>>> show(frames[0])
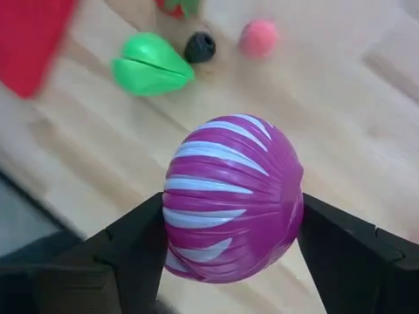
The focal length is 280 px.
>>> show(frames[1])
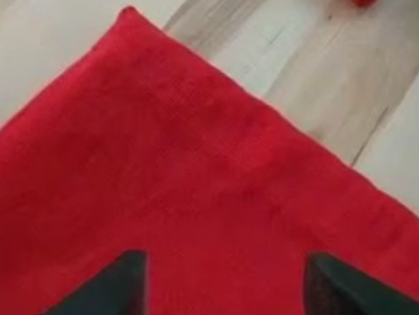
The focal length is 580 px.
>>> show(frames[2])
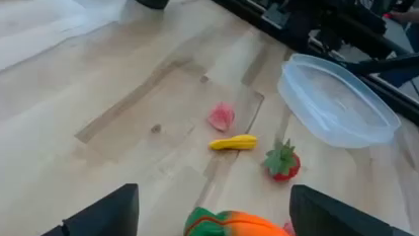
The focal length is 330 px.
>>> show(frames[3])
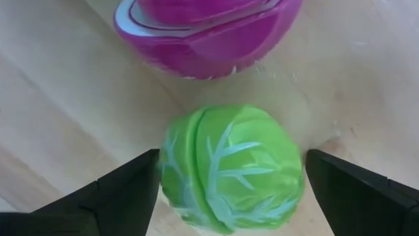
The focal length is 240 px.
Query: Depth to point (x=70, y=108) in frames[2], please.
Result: It's 29.9cm away.
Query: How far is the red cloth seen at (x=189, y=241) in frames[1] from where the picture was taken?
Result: It's 18.9cm away.
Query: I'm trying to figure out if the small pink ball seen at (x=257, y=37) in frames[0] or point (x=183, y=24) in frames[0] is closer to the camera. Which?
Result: Closer: the small pink ball seen at (x=257, y=37) in frames[0]
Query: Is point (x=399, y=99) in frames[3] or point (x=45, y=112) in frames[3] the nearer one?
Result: Going with point (x=399, y=99) in frames[3].
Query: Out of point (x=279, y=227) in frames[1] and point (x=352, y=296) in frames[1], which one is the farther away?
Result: It's point (x=279, y=227) in frames[1].
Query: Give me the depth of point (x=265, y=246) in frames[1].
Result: Roughly 19.5cm from the viewpoint.
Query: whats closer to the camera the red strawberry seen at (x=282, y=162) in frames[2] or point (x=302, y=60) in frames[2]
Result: The red strawberry seen at (x=282, y=162) in frames[2] is nearer.
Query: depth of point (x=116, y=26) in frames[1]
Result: I'd say 20.1cm.
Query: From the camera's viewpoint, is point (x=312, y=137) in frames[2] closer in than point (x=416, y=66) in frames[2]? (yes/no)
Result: yes
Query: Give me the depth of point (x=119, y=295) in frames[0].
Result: Estimated at 5.8cm.
